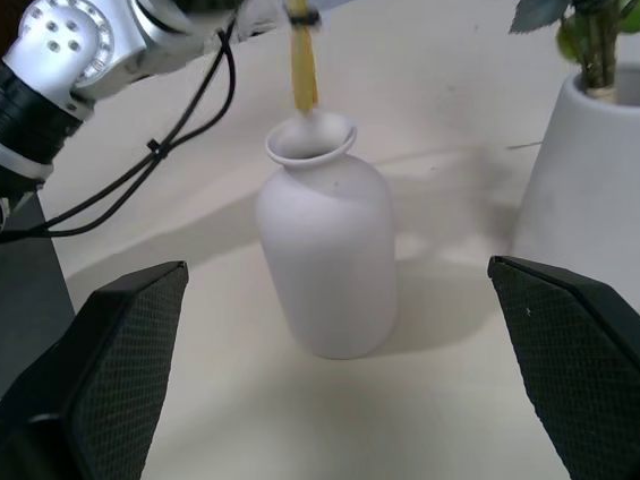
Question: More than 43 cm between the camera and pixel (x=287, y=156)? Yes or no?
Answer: no

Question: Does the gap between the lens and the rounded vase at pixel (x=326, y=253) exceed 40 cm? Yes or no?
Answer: no

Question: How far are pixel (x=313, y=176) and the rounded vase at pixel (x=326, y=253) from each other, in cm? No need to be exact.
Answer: 4 cm

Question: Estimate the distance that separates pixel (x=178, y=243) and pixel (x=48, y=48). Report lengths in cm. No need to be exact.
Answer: 18 cm

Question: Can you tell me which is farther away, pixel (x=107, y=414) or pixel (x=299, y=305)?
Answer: pixel (x=299, y=305)

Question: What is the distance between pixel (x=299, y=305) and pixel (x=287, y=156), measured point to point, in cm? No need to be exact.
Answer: 9 cm

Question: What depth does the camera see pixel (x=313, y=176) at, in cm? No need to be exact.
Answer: 21 cm

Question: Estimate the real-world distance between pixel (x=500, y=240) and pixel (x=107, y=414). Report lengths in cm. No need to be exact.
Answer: 32 cm

